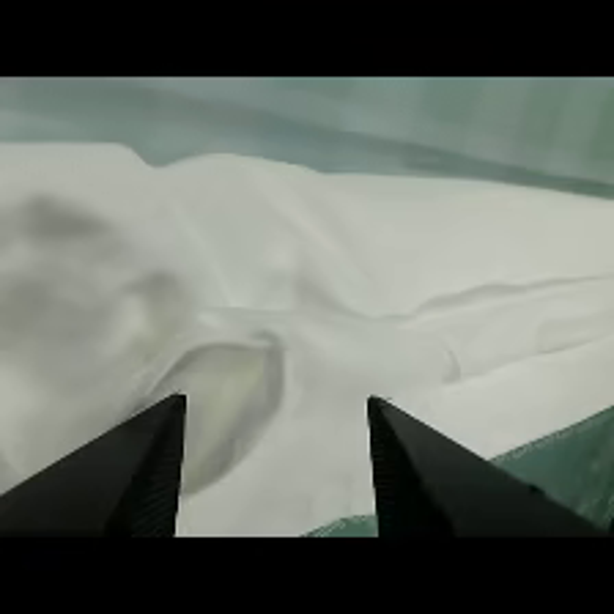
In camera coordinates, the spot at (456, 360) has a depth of 37 centimetres.
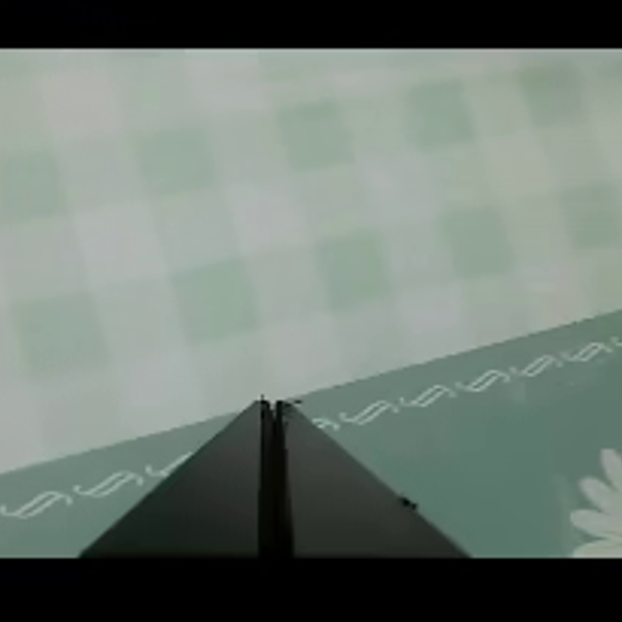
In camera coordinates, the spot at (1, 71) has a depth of 37 centimetres.
